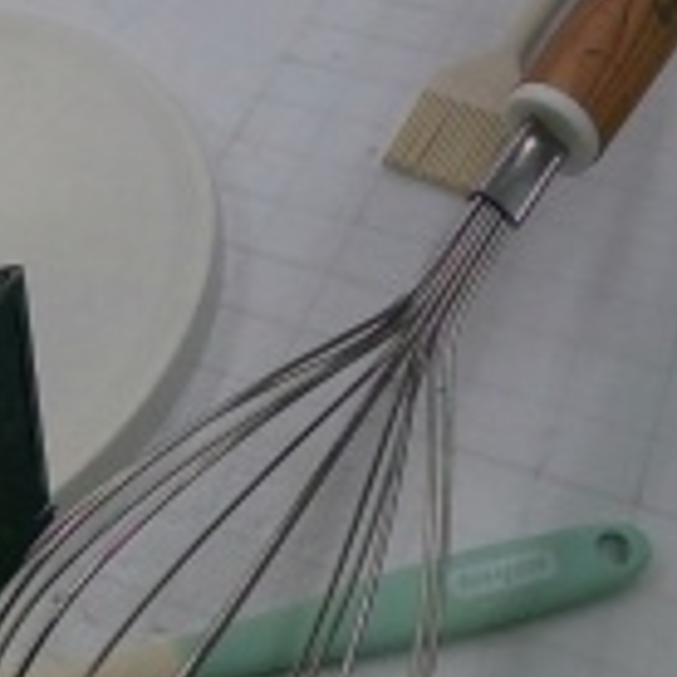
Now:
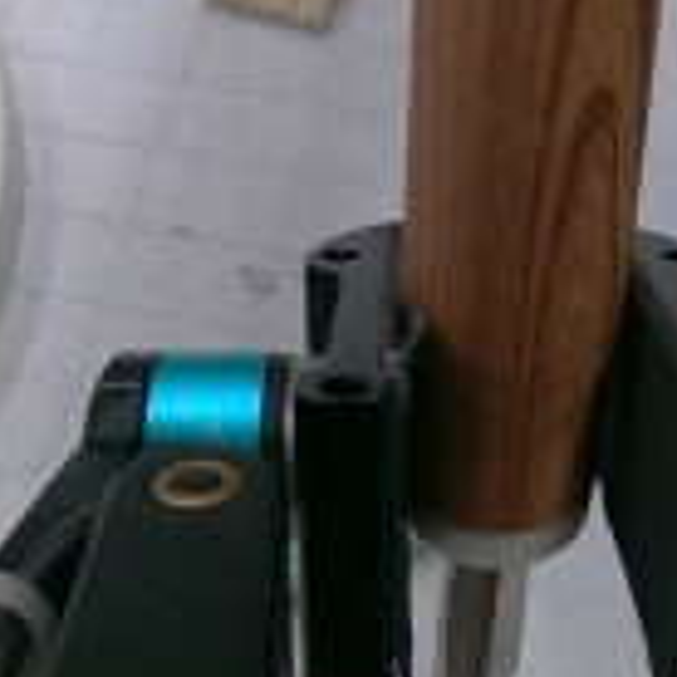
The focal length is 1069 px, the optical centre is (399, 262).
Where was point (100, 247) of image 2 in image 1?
[274, 344]
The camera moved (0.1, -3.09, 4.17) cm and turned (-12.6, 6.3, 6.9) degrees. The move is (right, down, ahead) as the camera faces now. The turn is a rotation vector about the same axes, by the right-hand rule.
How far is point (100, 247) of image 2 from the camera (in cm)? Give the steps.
Match in image 1: (274, 344)
Lens distortion: small
Corrected for the turn = (274, 344) rotated by (12.6, -6.3, -6.9) degrees = (148, 129)
Parallax in y = 129 - 247 = -118 px
Pixels from centre = 129 - 262 = -133 px
Depth = (focal length × move down - pixels from centre × move ahead) / parallax = (1069 × (-3.09) - (-133) × 4.17) / (-118) = (-3303.21 - (-554.61)) / (-118) = -2748.6 / (-118) = 23.3 cm
